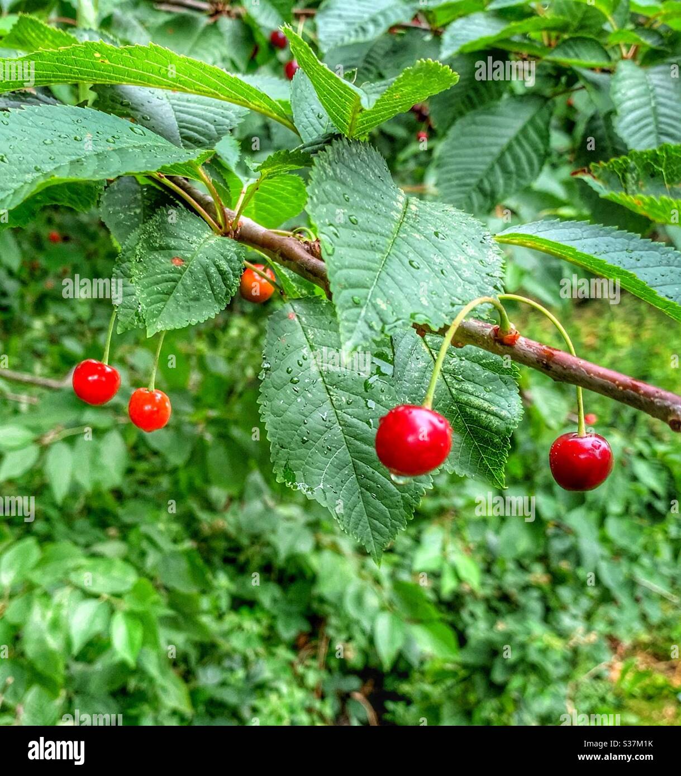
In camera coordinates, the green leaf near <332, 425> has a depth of 9.2 inches.
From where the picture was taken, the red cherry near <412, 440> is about 7.7 inches away.
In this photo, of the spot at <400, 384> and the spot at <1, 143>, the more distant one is the spot at <400, 384>.
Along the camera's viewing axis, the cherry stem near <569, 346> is 9.1 inches out.
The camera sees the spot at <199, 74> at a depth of 8.8 inches.
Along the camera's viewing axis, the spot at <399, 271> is 7.5 inches out.
